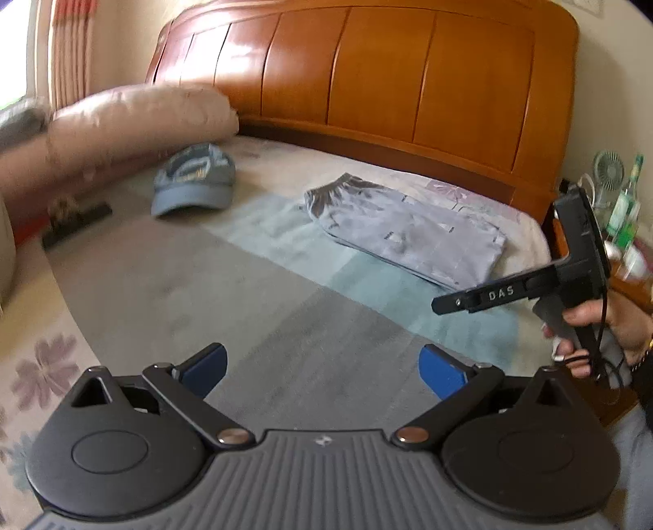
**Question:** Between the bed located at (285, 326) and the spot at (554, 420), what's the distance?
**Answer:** 0.27 meters

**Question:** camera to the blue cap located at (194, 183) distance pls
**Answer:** 0.50 meters from the camera.

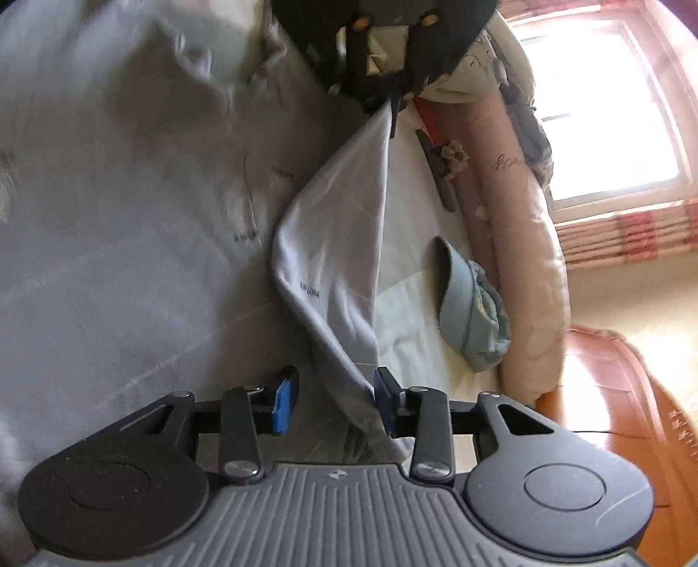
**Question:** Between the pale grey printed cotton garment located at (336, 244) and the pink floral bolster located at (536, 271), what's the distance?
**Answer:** 0.62 meters

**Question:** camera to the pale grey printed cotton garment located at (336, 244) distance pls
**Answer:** 0.20 meters from the camera.

